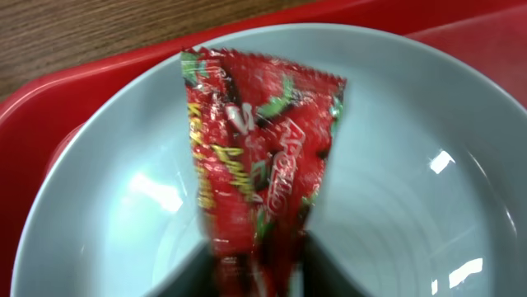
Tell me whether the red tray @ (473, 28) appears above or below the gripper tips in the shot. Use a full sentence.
In the shot, the red tray @ (473, 28) is above the gripper tips.
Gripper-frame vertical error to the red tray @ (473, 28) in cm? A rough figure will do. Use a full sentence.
In the gripper's frame, the red tray @ (473, 28) sits relative to its pointing line, up or down, at 7 cm up.
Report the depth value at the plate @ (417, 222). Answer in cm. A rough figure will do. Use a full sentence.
In camera coordinates, the plate @ (417, 222) has a depth of 10 cm.
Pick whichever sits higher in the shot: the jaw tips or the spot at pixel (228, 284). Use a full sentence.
The jaw tips are higher in the shot.
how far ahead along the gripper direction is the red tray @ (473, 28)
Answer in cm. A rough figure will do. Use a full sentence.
Along the gripper's pointing direction, the red tray @ (473, 28) lies ahead of the fingertips by 4 cm.
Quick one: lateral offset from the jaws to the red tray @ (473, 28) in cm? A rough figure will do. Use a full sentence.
To be in line with the red tray @ (473, 28), the fingertips should slide 8 cm right.
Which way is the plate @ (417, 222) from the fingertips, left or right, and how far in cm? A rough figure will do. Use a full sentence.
The side-to-side move that centers the gripper on the plate @ (417, 222) is 6 cm right.
